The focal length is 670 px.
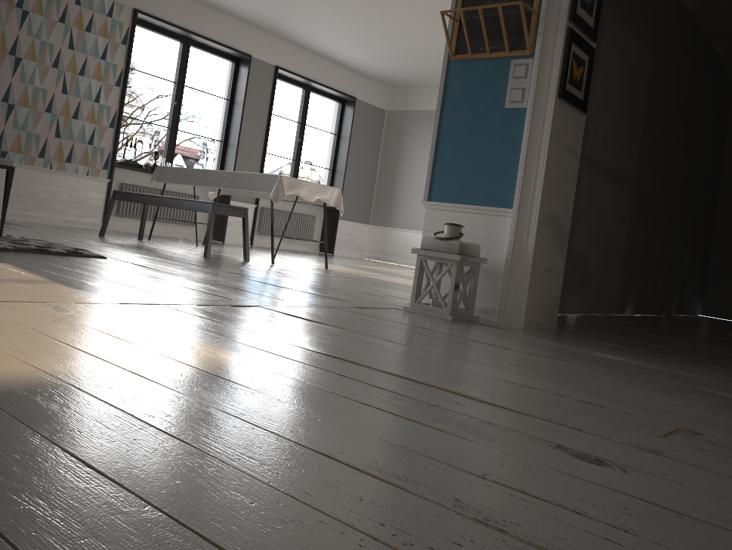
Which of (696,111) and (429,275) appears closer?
(429,275)

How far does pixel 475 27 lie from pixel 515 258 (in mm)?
1310

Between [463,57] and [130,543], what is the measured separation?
341cm

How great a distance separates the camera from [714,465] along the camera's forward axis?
132cm

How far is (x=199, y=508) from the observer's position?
784 millimetres

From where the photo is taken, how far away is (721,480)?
48.2 inches

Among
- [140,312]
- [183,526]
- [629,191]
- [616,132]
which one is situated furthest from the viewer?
[629,191]

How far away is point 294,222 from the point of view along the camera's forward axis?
34.4 feet

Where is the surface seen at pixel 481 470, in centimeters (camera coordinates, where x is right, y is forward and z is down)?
(18, 107, 31)

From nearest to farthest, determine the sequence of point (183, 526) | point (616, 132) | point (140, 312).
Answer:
1. point (183, 526)
2. point (140, 312)
3. point (616, 132)

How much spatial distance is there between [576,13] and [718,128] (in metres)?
5.51

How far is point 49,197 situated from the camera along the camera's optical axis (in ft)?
23.7

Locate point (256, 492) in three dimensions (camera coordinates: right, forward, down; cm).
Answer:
(-14, 85, 27)

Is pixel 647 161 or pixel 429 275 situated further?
pixel 647 161

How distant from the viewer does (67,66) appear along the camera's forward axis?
23.5 ft

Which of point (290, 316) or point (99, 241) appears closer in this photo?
point (290, 316)

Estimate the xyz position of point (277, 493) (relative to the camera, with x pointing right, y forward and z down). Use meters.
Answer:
(-0.11, 0.86, 0.27)

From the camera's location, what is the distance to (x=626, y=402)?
1.81m

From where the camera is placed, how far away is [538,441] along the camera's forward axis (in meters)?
1.30

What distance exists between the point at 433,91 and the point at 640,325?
23.0 ft

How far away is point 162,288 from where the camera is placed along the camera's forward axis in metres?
2.86

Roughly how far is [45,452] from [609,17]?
5.02m

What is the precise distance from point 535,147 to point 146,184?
631 cm
